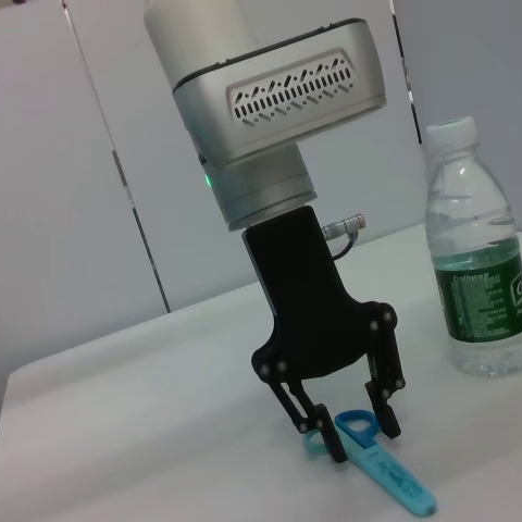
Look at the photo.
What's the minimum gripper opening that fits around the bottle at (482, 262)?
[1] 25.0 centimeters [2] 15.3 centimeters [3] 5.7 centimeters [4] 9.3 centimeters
[3] 5.7 centimeters

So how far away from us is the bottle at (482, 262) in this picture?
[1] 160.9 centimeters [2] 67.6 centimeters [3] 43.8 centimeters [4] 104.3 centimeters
[3] 43.8 centimeters

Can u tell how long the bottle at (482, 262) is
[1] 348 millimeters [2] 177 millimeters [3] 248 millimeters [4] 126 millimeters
[2] 177 millimeters

